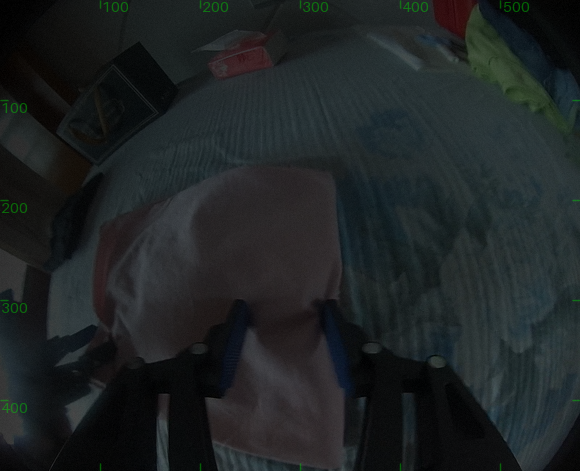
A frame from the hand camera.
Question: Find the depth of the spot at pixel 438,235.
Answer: 4.9in

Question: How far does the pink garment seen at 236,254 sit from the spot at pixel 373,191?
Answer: 4.2in

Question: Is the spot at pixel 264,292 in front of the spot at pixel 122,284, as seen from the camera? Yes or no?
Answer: Yes

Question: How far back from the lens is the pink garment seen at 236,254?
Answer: 5.5in

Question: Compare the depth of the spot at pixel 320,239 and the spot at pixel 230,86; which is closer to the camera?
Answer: The spot at pixel 320,239

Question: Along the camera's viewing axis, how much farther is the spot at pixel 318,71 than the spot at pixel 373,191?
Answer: 3.5in

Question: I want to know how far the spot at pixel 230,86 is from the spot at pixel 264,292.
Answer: 14.0in

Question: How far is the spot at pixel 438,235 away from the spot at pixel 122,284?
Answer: 10.7in

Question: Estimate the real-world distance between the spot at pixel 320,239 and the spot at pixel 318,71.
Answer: 10.4in

